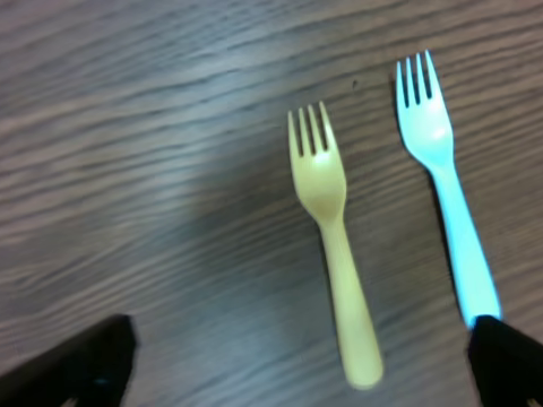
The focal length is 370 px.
### Of the pale blue fork at column 427, row 130 or the yellow fork at column 318, row 173, which one would someone be wrong to call the one on the left in this photo?
Options: the yellow fork | the pale blue fork
the pale blue fork

### If the yellow fork at column 318, row 173 started tipping sideways toward the pale blue fork at column 427, row 130, which side of the yellow fork at column 318, row 173, left or right as the camera sees it, would need a brace?
Options: right | left
right

